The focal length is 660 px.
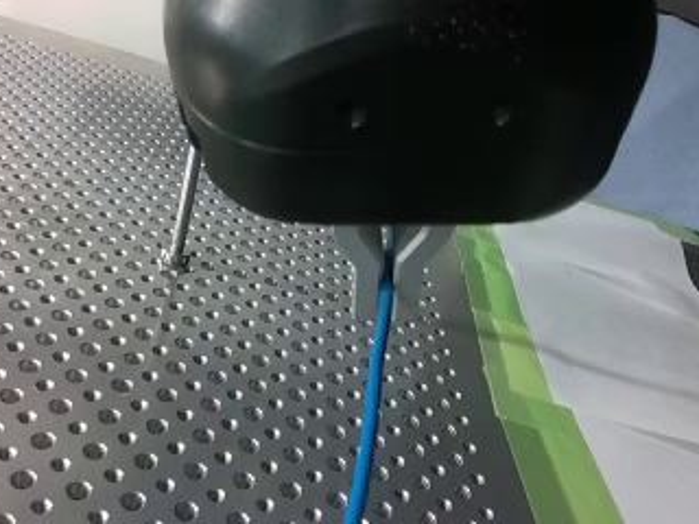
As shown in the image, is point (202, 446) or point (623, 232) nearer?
point (202, 446)

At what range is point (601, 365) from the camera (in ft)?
1.50

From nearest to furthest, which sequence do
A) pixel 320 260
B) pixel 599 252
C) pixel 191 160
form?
pixel 191 160 < pixel 320 260 < pixel 599 252

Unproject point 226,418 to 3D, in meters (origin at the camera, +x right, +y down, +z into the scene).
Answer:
(-0.056, 0.070, 0.296)

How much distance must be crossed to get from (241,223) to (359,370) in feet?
0.52

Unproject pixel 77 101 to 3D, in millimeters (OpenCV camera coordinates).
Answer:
(-229, -135, 561)

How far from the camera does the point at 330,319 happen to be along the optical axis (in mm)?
391

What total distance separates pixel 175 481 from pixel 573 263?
45.1 cm

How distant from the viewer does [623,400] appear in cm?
42.3

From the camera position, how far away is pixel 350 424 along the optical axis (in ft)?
1.06

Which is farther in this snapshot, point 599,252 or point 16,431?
point 599,252

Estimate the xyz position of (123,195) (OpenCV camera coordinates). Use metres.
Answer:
(-0.153, -0.045, 0.447)

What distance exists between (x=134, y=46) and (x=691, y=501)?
72.3cm

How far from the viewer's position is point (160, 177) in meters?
0.49

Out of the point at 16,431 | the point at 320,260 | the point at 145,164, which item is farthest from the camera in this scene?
the point at 145,164

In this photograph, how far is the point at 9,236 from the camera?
0.36m

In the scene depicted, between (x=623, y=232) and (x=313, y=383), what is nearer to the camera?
(x=313, y=383)

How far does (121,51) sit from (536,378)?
562mm

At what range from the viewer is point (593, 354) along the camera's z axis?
467mm

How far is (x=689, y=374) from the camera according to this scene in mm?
495

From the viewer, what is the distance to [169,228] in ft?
1.40

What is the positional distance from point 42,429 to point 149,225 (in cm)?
18.4

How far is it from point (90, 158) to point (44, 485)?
0.30 m
